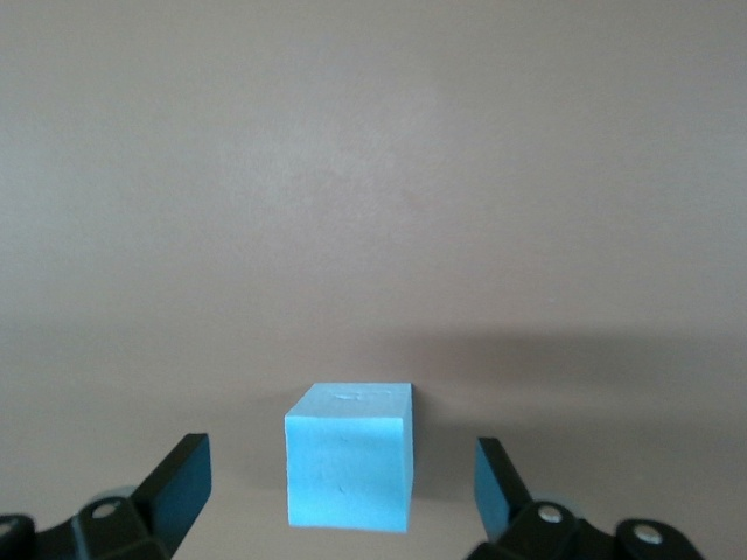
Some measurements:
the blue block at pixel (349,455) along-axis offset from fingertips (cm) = 4.6
